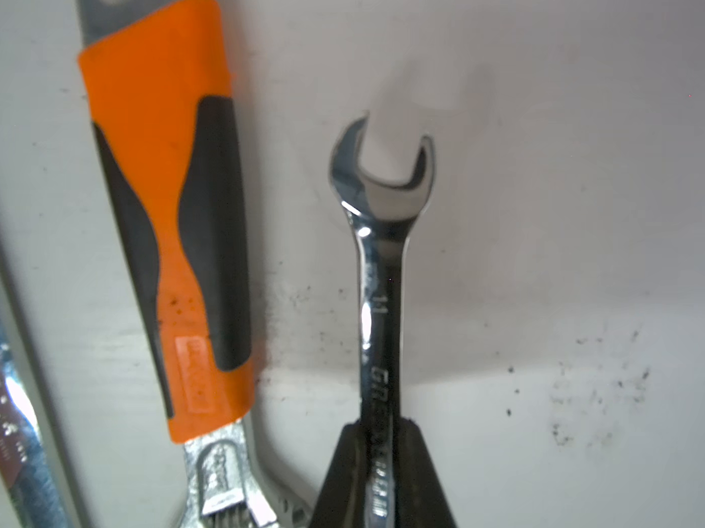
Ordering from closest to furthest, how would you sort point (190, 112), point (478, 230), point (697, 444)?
point (190, 112), point (478, 230), point (697, 444)

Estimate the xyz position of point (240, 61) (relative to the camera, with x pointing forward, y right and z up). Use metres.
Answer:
(0.082, -0.027, 0.046)

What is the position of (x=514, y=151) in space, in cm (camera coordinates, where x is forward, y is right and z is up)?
(9.3, 4.6, 3.0)

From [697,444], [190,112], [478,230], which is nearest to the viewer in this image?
[190,112]

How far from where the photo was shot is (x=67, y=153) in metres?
0.088

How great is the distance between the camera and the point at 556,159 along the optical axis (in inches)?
3.69

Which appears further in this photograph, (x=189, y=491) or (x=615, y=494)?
(x=615, y=494)

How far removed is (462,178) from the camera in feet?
0.309

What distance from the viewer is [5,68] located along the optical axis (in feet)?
0.267

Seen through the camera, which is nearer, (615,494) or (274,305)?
(274,305)

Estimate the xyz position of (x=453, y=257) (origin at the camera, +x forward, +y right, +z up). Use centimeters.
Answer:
(10.2, 3.1, 0.2)

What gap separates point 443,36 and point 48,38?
9.3 centimetres

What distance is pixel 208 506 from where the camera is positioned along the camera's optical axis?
113mm

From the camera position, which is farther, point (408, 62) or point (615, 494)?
point (615, 494)

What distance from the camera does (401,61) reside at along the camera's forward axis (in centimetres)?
8.4

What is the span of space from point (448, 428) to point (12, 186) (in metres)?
0.145

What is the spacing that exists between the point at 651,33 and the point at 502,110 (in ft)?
0.137

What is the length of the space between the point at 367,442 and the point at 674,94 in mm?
120

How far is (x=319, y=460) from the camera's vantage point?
0.123 metres

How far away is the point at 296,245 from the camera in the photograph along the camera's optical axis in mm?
98

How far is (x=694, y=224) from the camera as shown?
99 mm

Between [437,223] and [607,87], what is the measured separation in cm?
5.7

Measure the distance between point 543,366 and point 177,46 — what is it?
133mm
